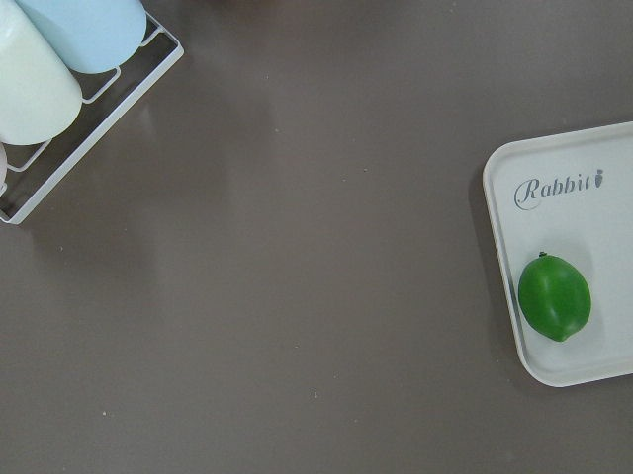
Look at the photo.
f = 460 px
> What's the as-the-crow-flies distance from the surface at (149, 26) to the surface at (281, 51)? Use centimeters.
12.7cm
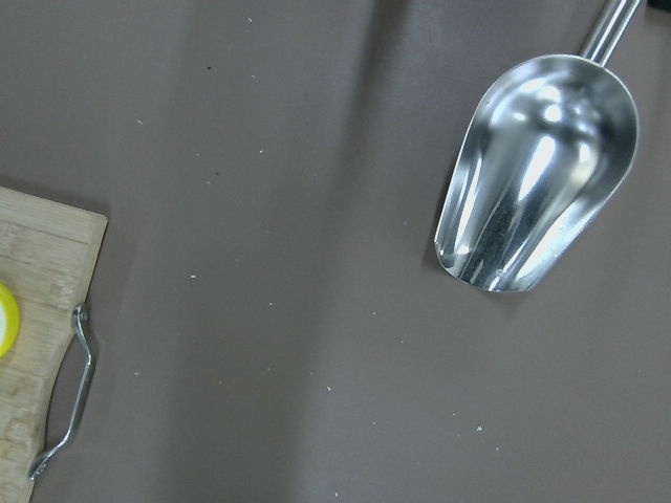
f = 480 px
> What's the as-the-crow-flies distance from the surface at (360, 124) to the surface at (254, 258)? Use centimeters.
11.7cm
